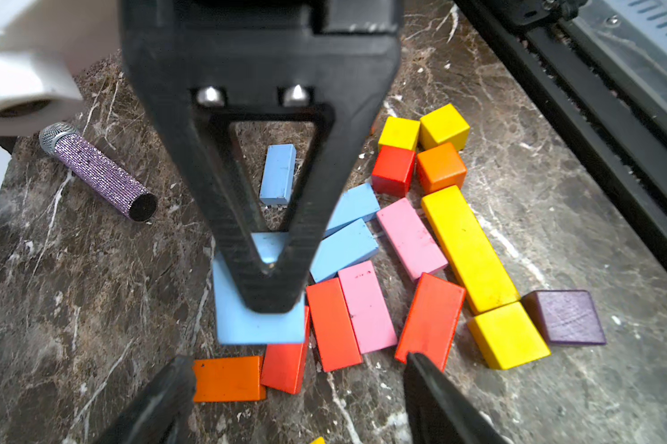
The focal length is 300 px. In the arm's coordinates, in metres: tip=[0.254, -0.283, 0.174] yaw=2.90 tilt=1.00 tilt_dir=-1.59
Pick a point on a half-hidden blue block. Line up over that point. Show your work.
Half-hidden blue block: pixel (245, 327)
Spot straight below the gripper: (363, 367)
Error right in the image: about -0.015 m
Error up in the image: about 0.011 m
Image right, in the arm's axes = (cos(yaw), sin(yaw)) = (cos(2.90), sin(2.90)) = (-0.971, 0.239)
Image up, in the arm's axes = (-sin(yaw), cos(yaw)) = (-0.239, -0.971)
Move = error right * image right + error up * image up = -0.015 * (-0.971, 0.239) + 0.011 * (-0.239, -0.971) = (0.012, -0.014) m
Target = tip + move = (0.254, -0.283) + (0.012, -0.014) = (0.266, -0.297) m
Length of the move = sqrt(0.012^2 + (-0.014)^2) = 0.018 m
Lined up before moving (within 0.02 m)? 0.018 < 0.02, so yes
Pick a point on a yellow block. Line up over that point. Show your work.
Yellow block: pixel (466, 245)
Spot straight below the gripper: (363, 367)
Error right in the image: about 0.087 m
Error up in the image: about 0.076 m
Image right, in the arm's axes = (cos(yaw), sin(yaw)) = (cos(2.90), sin(2.90)) = (-0.971, 0.239)
Image up, in the arm's axes = (-sin(yaw), cos(yaw)) = (-0.239, -0.971)
Move = error right * image right + error up * image up = 0.087 * (-0.971, 0.239) + 0.076 * (-0.239, -0.971) = (-0.103, -0.053) m
Target = tip + move = (0.254, -0.283) + (-0.103, -0.053) = (0.151, -0.336) m
Length of the move = sqrt((-0.103)^2 + (-0.053)^2) = 0.116 m
Lined up before moving (within 0.02 m)? 0.116 >= 0.02, so no
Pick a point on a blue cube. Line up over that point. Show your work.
Blue cube: pixel (275, 193)
Spot straight below the gripper: (363, 367)
Error right in the image: about -0.068 m
Error up in the image: about 0.144 m
Image right, in the arm's axes = (cos(yaw), sin(yaw)) = (cos(2.90), sin(2.90)) = (-0.971, 0.239)
Image up, in the arm's axes = (-sin(yaw), cos(yaw)) = (-0.239, -0.971)
Move = error right * image right + error up * image up = -0.068 * (-0.971, 0.239) + 0.144 * (-0.239, -0.971) = (0.032, -0.156) m
Target = tip + move = (0.254, -0.283) + (0.032, -0.156) = (0.286, -0.439) m
Length of the move = sqrt(0.032^2 + (-0.156)^2) = 0.159 m
Lined up before moving (within 0.02 m)? 0.159 >= 0.02, so no
